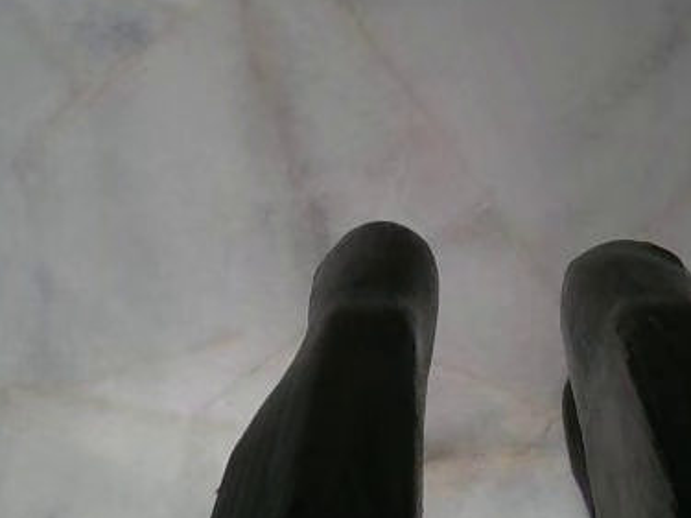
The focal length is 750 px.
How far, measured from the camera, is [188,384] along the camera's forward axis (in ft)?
2.330

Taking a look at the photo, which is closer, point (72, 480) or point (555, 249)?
point (555, 249)

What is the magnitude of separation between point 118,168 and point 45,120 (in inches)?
3.48

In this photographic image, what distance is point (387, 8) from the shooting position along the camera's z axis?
657 millimetres

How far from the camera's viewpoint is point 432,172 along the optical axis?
65.0 cm

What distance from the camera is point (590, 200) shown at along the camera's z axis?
61.6 centimetres

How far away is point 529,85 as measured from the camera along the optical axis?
24.67 inches

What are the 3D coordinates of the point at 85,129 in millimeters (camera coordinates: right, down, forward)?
(-238, -120, 733)

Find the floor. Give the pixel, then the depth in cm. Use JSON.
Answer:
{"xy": [131, 122], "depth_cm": 72.1}

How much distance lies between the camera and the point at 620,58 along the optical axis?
60.8 centimetres

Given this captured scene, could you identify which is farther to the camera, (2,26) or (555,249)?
(2,26)

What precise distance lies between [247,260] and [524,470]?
304 mm

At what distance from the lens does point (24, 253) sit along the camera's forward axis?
751mm

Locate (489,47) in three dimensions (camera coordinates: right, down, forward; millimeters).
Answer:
(124, -183, 635)

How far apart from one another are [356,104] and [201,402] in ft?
0.991

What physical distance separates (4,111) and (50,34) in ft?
0.281

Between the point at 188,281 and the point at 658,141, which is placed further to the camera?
the point at 188,281

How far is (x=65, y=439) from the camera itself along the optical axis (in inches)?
29.27
